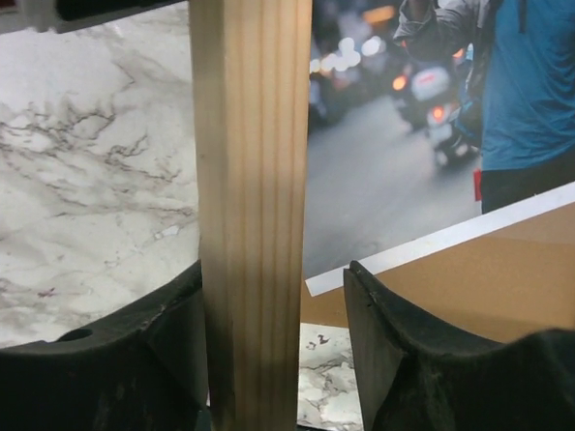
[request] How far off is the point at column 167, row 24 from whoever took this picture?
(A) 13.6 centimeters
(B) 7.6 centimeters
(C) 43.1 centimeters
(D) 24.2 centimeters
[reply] (D) 24.2 centimeters
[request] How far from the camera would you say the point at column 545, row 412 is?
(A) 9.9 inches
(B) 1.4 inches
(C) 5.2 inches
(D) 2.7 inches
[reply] (B) 1.4 inches
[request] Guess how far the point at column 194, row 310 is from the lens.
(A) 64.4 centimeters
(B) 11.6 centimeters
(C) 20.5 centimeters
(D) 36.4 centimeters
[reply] (B) 11.6 centimeters
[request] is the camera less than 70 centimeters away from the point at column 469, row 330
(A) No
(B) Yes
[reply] (B) Yes
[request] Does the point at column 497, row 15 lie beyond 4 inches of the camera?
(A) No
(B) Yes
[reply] (B) Yes
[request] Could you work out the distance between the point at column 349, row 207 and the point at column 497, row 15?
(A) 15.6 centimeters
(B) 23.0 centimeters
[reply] (A) 15.6 centimeters
